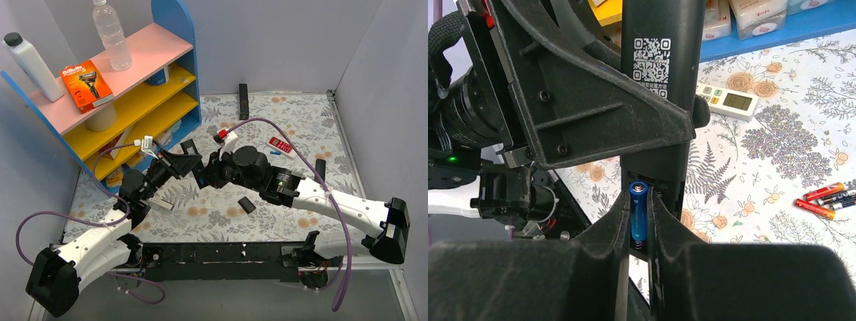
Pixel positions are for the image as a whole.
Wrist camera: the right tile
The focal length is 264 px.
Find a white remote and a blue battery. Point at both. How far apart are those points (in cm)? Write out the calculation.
White remote: at (729, 102), depth: about 39.5 cm
Blue battery: at (639, 213), depth: about 13.5 cm
Offset in the image plane: about 17.7 cm
Depth offset = 39.5 - 13.5 = 26.0 cm
Straight-line distance = sqrt(offset in the image plane^2 + depth offset^2) = sqrt(17.7^2 + 26.0^2) = 31.5 cm
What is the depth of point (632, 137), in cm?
12.7
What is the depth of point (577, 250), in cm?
3.4
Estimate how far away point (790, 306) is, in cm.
2.9
